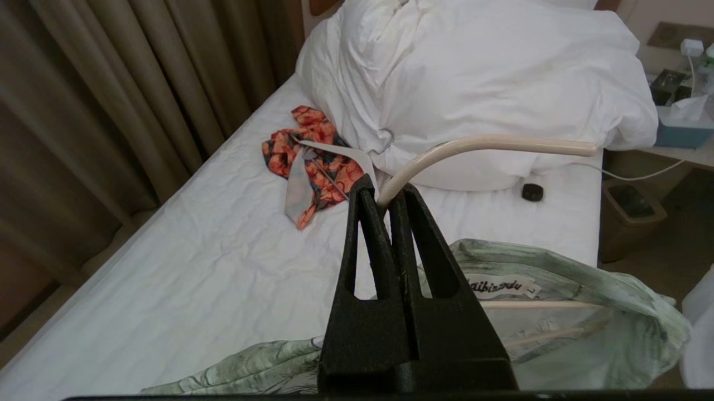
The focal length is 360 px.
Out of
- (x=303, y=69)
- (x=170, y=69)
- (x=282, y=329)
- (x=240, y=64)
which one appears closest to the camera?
(x=282, y=329)

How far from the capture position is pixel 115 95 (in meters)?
1.44

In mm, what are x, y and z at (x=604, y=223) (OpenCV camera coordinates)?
(993, 86, 1433)

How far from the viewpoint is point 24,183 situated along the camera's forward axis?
56.24 inches

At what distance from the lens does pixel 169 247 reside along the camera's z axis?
3.229ft

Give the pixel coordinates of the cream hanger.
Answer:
(486, 146)

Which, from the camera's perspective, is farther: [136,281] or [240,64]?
[240,64]

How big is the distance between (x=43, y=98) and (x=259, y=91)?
98.9 cm

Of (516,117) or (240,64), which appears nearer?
(516,117)

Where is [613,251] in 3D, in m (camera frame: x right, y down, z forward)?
(1.049, 0.205, 1.456)

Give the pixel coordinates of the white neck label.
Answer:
(501, 287)

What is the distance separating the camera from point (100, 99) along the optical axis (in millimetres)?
1462

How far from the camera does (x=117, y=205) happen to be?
1.74 meters

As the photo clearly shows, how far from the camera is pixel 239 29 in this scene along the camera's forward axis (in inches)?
73.10

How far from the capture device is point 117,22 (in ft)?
4.58

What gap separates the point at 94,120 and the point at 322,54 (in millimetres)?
1086

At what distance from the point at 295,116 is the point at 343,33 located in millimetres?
324

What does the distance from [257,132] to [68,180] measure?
0.97 metres

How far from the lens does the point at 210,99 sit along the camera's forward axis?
184.6 cm
